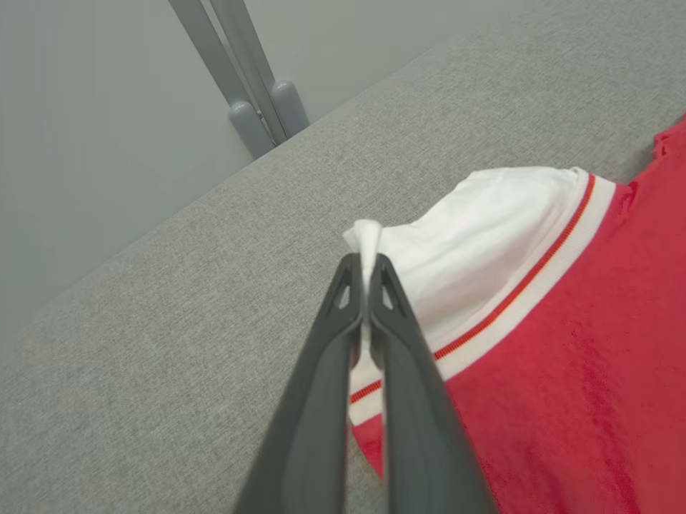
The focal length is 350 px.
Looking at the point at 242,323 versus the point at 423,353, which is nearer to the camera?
the point at 423,353

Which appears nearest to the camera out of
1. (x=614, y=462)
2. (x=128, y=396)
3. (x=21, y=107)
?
(x=614, y=462)

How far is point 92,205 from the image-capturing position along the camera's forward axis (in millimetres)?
491

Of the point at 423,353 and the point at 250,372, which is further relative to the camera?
the point at 250,372

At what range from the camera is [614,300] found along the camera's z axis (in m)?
0.157

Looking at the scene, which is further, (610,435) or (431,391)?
(610,435)

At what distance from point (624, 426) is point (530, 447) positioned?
0.127 ft

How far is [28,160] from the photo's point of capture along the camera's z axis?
40.8 cm

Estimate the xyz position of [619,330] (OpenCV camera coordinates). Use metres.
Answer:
(0.123, 0.033, 0.151)

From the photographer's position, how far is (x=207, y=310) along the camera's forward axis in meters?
0.205

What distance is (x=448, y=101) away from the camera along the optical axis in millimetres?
261

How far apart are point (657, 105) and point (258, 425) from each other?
309mm

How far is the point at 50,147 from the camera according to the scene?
0.413m

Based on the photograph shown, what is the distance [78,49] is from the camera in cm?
36.4

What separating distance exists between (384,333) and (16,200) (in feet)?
1.804

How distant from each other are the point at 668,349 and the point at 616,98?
175 mm

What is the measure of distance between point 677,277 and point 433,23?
2.028 ft

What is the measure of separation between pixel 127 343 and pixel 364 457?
0.150 meters

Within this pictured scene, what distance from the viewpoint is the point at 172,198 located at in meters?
0.558

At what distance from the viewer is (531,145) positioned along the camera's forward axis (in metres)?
0.218

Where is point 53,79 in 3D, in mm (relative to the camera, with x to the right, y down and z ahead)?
(-314, -193, 370)

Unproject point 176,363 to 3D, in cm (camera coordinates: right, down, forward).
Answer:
(-8.9, 5.7, 19.2)

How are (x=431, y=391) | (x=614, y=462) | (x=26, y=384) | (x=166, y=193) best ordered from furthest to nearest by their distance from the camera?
1. (x=166, y=193)
2. (x=26, y=384)
3. (x=614, y=462)
4. (x=431, y=391)
